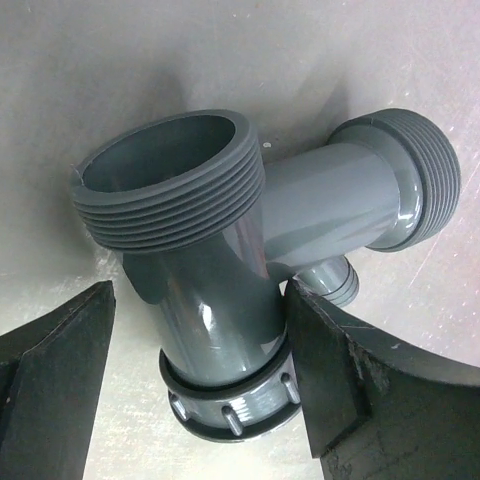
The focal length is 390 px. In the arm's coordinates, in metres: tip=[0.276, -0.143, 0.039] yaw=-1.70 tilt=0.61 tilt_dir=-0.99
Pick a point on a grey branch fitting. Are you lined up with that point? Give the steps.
Grey branch fitting: pixel (168, 195)
Going straight down, the gripper lands at: (197, 291)
Offset right in the picture ≈ -0.022 m
Offset up in the picture ≈ 0.053 m
Picture right, in the arm's axes = (cos(yaw), sin(yaw)) = (cos(-1.70), sin(-1.70)) = (-0.129, -0.992)
Picture up, in the arm's axes = (-sin(yaw), cos(yaw)) = (0.992, -0.129)
Move = offset right × picture right + offset up × picture up = -0.022 × (-0.129, -0.992) + 0.053 × (0.992, -0.129) = (0.055, 0.015) m
Target = tip + move = (0.276, -0.143) + (0.055, 0.015) = (0.331, -0.128) m
Length of the move = √(0.055² + 0.015²) = 0.057 m
Lined up (within 0.02 m)? 0.057 ≥ 0.02, so no
